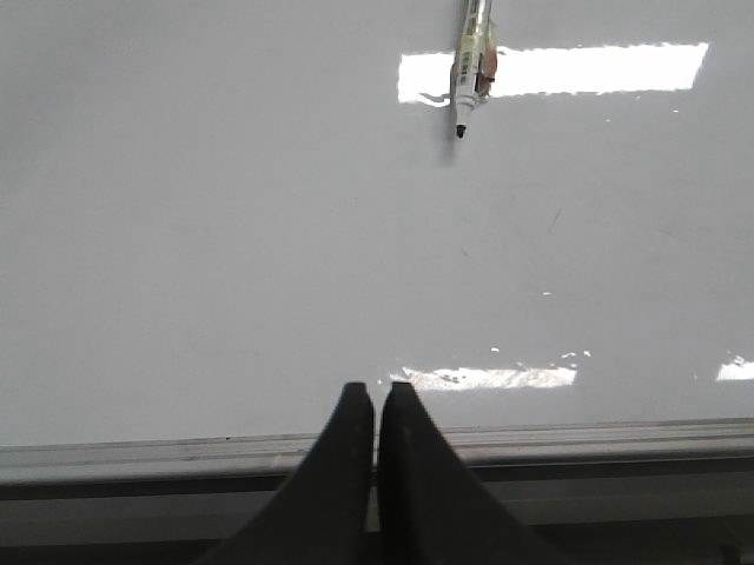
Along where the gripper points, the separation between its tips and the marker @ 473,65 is 294 mm.
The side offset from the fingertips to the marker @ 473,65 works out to 65 mm to the right.
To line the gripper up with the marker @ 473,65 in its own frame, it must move 57 mm up.
